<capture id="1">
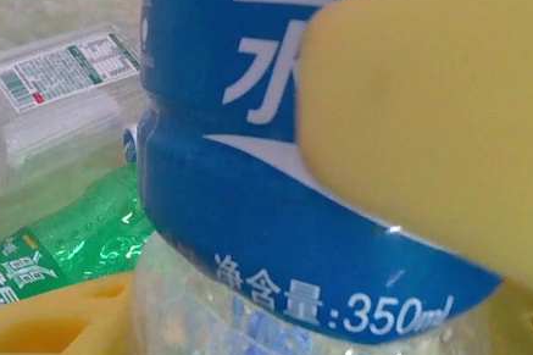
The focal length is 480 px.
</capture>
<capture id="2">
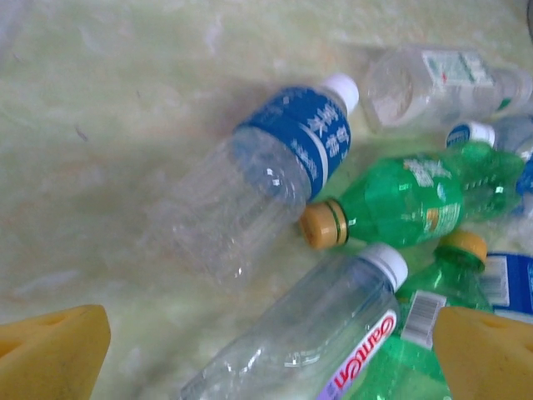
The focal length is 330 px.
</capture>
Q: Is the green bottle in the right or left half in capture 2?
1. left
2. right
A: 2. right
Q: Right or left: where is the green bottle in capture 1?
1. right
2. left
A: 2. left
